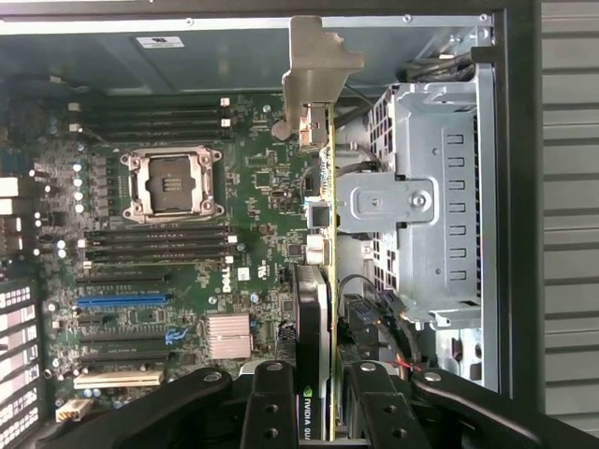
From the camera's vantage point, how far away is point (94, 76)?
0.326 meters

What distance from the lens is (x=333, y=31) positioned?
0.240 meters

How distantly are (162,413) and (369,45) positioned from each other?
0.890 feet

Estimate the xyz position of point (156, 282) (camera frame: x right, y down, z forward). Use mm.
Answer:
(-146, 56, 377)

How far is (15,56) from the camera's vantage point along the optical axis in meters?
0.276

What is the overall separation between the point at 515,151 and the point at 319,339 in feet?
0.622

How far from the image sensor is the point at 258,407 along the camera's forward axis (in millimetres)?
83

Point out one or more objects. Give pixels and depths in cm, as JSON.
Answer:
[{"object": "gpu", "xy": [324, 280], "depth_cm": 14.5}]

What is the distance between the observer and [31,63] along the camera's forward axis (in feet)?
0.954

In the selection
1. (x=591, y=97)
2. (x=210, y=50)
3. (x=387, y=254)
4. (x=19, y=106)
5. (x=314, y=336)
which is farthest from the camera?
(x=591, y=97)

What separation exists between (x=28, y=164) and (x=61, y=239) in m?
0.083

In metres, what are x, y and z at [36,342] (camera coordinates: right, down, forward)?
(-0.267, 0.116, 0.370)

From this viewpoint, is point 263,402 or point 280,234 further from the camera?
point 280,234

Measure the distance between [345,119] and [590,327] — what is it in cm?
36.2

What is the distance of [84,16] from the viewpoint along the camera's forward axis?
0.737 feet

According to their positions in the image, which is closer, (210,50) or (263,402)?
(263,402)

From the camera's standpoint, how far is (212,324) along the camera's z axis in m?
0.376

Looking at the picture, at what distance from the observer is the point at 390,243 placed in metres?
0.325
